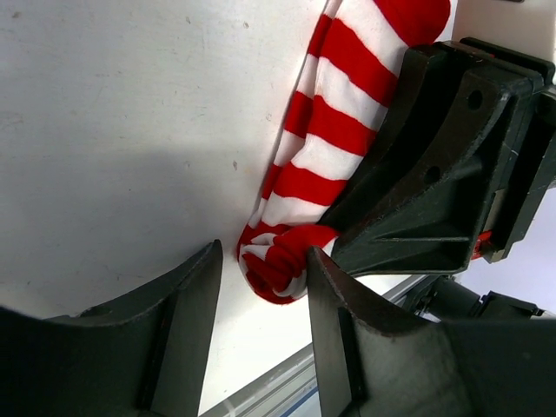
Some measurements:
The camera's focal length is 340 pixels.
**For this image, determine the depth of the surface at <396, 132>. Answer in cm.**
16.9 centimeters.

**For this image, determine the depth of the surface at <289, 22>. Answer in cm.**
12.6 centimeters.

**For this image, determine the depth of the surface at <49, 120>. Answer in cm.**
8.6 centimeters.

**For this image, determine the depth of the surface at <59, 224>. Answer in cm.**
9.9 centimeters.

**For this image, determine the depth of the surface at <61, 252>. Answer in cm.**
10.3 centimeters.

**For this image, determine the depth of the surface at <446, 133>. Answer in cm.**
13.9 centimeters.

